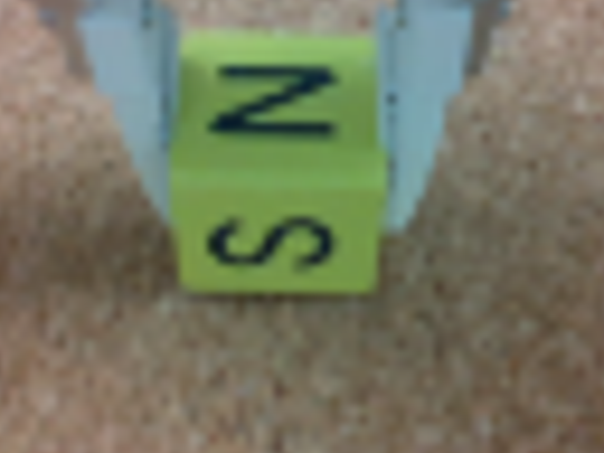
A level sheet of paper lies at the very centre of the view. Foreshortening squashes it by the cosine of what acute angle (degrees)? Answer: 35 degrees
